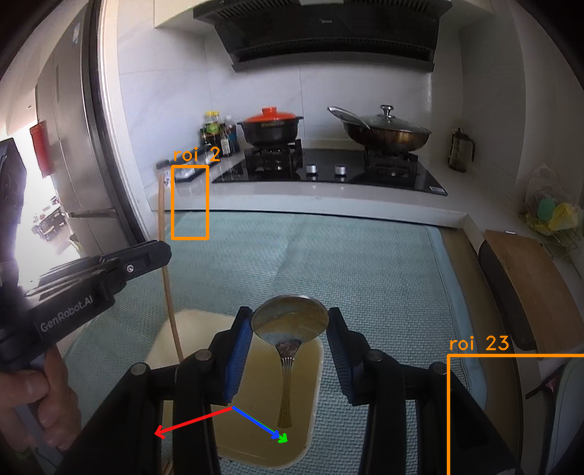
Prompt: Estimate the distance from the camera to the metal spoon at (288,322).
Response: 10.9 centimetres

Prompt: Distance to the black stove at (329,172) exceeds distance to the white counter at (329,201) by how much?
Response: 13.1 centimetres

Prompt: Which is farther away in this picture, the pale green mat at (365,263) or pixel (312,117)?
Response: Pixel (312,117)

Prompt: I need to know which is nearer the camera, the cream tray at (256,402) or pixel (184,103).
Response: The cream tray at (256,402)

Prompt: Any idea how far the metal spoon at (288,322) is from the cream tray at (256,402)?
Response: 19.6 centimetres

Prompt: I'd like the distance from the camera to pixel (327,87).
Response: 79.9 centimetres

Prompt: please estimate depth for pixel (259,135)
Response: 71.6 centimetres

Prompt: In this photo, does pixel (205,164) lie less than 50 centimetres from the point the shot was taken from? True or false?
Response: False

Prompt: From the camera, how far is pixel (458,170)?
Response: 72.9 centimetres

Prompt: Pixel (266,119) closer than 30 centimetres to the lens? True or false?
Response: False

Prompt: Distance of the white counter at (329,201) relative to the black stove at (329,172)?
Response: 18.6 centimetres

